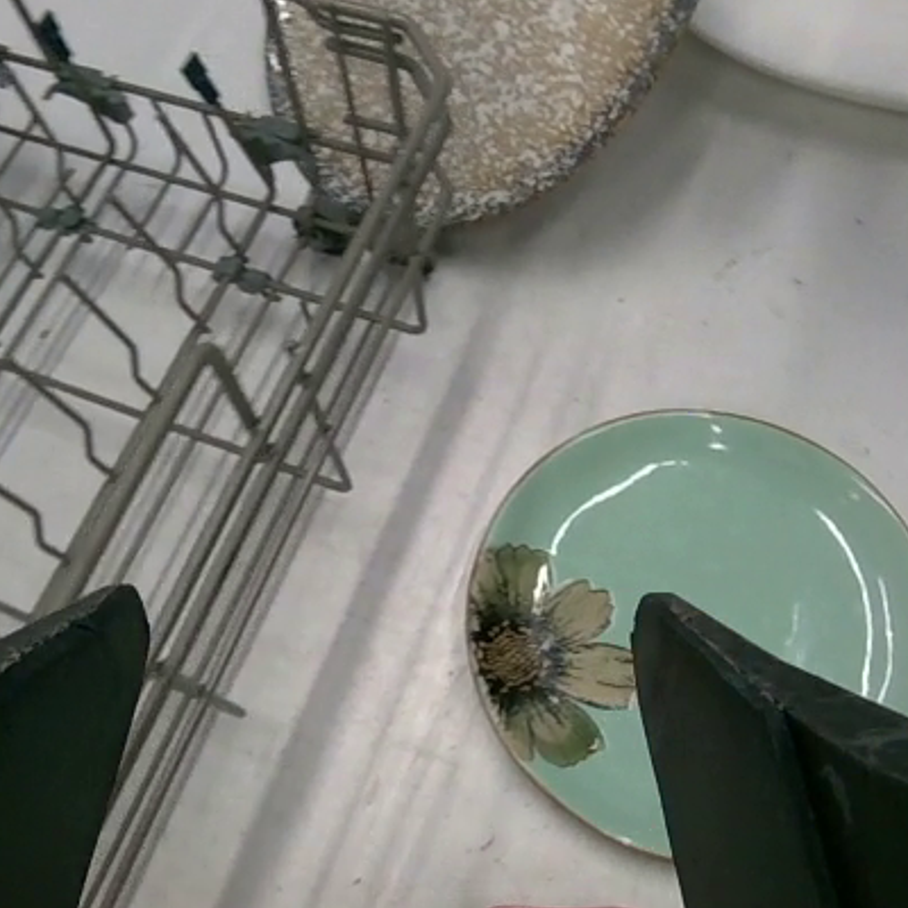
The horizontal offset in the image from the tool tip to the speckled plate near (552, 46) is 7.0 cm right.
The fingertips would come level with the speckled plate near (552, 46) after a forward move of 37.4 cm.
